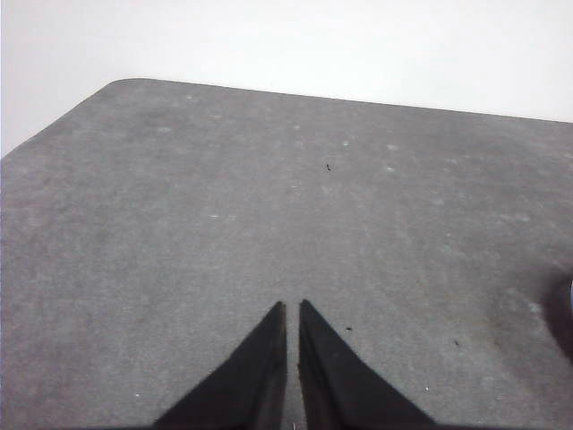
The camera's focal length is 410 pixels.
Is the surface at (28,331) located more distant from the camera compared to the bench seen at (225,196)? No
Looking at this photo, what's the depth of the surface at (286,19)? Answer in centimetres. 64.3 centimetres
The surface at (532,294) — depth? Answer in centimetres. 32.5 centimetres
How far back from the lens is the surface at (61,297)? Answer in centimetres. 27.4 centimetres
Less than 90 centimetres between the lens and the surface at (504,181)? Yes
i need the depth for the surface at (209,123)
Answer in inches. 22.2 inches
